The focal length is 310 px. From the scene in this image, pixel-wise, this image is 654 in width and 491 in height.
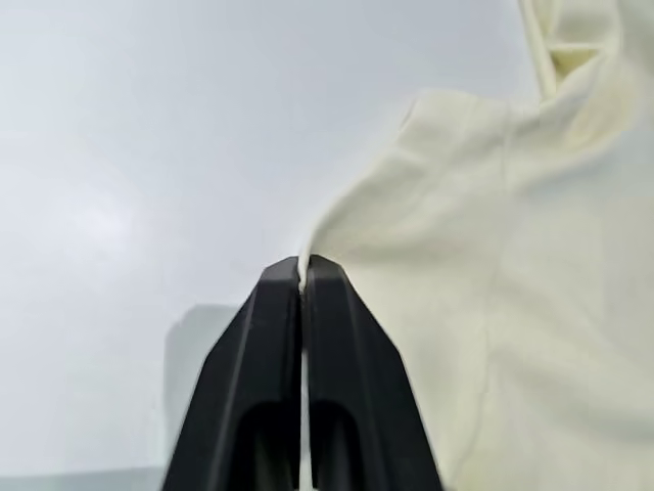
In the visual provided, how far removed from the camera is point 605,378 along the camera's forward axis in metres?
0.14

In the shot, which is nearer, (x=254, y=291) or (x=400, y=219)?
(x=254, y=291)

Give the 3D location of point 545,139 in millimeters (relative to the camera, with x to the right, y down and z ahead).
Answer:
(114, -64, 162)

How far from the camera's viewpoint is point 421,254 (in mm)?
122

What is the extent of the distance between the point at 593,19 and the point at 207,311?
0.28m

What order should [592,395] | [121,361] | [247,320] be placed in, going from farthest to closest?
[592,395], [121,361], [247,320]

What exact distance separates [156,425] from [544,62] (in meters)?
0.25

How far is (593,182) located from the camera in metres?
0.17

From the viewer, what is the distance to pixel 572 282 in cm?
15.0

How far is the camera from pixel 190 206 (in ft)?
0.38

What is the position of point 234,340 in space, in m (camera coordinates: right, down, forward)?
(-0.019, 0.016, 0.063)

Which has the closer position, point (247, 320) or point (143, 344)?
point (247, 320)

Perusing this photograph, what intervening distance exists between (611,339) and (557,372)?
0.04 m

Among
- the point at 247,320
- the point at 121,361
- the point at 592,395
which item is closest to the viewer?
the point at 247,320

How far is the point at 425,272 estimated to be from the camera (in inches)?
4.81

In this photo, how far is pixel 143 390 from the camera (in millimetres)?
100

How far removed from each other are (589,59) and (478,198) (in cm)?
13.0

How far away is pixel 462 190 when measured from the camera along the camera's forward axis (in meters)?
0.14

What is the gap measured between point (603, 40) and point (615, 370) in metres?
0.19

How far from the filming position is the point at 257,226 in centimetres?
11.8

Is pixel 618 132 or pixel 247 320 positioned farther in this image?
pixel 618 132

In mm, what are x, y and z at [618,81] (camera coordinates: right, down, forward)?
(177, -109, 184)
